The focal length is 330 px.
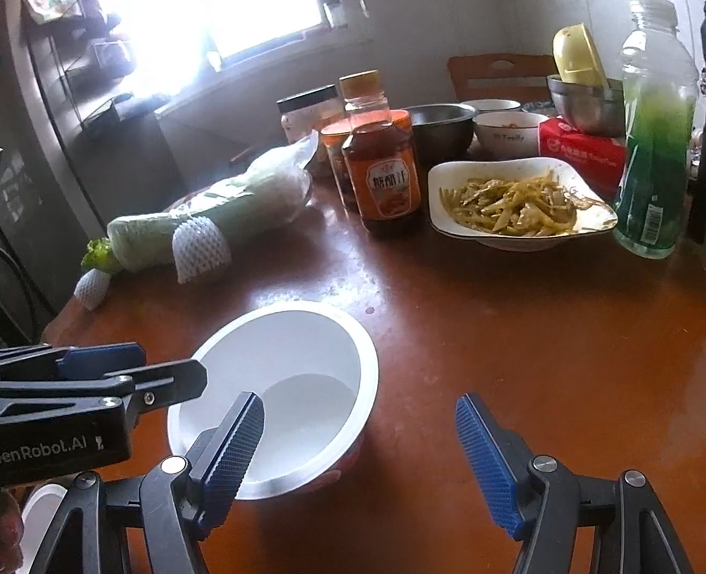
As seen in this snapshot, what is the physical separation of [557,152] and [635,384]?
0.269 meters

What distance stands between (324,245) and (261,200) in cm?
8.1

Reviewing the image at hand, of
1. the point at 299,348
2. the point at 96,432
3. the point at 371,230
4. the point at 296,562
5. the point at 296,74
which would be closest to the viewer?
the point at 96,432

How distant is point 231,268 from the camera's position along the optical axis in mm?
347

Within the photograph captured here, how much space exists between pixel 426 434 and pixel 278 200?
266 mm

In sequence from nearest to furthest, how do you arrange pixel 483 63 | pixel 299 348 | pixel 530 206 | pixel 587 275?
pixel 299 348 < pixel 587 275 < pixel 530 206 < pixel 483 63

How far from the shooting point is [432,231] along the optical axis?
30.1 centimetres

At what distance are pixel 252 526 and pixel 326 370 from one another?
0.333 ft

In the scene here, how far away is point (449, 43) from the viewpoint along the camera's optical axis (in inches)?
39.34

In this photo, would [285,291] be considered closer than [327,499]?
No

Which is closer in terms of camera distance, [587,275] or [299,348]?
[299,348]

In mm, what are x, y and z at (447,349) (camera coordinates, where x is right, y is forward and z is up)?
(58, 197, -38)

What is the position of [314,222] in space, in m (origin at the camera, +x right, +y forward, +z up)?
(-0.045, 0.376, 0.075)

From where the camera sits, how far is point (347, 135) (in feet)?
1.018

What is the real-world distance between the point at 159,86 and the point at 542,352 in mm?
1372

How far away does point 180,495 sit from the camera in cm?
6.2

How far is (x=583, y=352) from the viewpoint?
0.164 meters

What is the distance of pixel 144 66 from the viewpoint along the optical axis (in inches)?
37.84

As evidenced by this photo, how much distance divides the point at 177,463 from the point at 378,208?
260 mm

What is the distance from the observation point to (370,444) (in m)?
0.162

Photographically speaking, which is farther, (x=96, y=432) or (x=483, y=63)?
(x=483, y=63)

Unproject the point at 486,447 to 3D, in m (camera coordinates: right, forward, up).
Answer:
(0.038, 0.081, -0.045)

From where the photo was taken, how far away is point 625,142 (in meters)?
0.225
